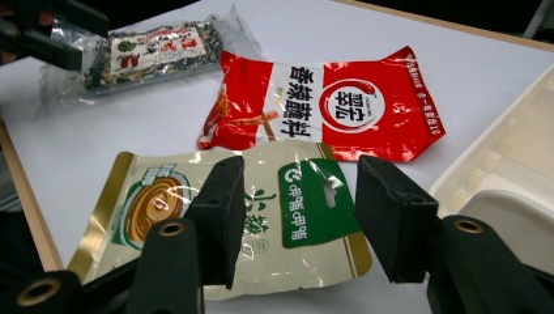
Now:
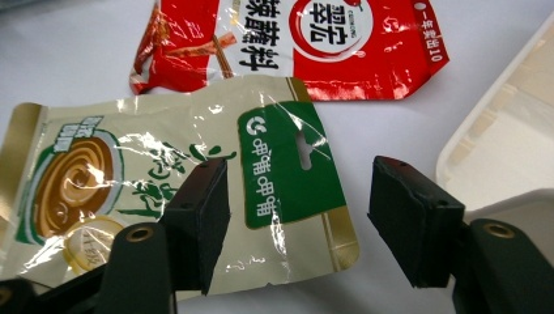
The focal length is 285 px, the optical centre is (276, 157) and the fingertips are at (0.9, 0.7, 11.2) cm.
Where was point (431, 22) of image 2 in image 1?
[431, 107]
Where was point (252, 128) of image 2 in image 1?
[289, 177]
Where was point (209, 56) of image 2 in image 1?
[258, 126]
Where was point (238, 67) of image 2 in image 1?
[279, 134]
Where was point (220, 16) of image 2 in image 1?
[267, 98]
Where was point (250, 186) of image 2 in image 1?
[286, 218]
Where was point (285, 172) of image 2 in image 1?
[314, 209]
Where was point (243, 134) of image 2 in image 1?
[282, 181]
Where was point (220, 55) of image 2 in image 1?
[266, 125]
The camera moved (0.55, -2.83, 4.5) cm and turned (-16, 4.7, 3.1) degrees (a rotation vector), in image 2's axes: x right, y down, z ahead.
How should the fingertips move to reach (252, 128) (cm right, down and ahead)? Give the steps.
In image 1: (289, 177)
Lens distortion: small
With the camera's turn undone = (289, 177) rotated by (16, -4.7, -3.1) degrees = (264, 96)
Parallax in y = 96 - 128 = -32 px
Pixels from centre = 96 - 157 = -61 px
Depth = (focal length · move down - pixels from centre · move ahead) / parallax = (285 · (-2.83) - (-61) · 4.5) / (-32) = (-806.55 - (-274.5)) / (-32) = -532.05 / (-32) = 16.6 cm
Right of the camera = (x - centre x) · depth / focal length = (252 - 276) · 16.6 / 285 = -1.4 cm
Down from the camera = (y - centre y) · depth / focal length = (128 - 157) · 16.6 / 285 = -1.7 cm
Offset = (right, down, depth) - fingertips = (-1.4, -1.7, 16.6) - (0.9, 0.7, 11.2) = (-2.3, -2.4, 5.4) cm
Between the fingers? no
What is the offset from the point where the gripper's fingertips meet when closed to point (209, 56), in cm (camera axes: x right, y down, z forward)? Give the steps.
In image 1: (258, 126)
Lens distortion: small
With the camera's turn undone = (258, 126) rotated by (16, -4.7, -3.1) degrees = (228, 42)
Parallax in x = 228 - 209 = 19 px
Pixels from centre = 228 - 276 = -48 px
Depth = (focal length · move right - pixels from centre · move ahead) / parallax = (285 · 0.55 - (-48) · 4.5) / 19 = (156.75 - (-216)) / 19 = 372.75 / 19 = 19.6 cm
Right of the camera = (x - centre x) · depth / focal length = (209 - 276) · 19.6 / 285 = -4.6 cm
Down from the camera = (y - centre y) · depth / focal length = (56 - 157) · 19.6 / 285 = -6.9 cm
Offset = (right, down, depth) - fingertips = (-4.6, -6.9, 19.6) - (0.9, 0.7, 11.2) = (-5.5, -7.6, 8.4) cm
Between the fingers? no
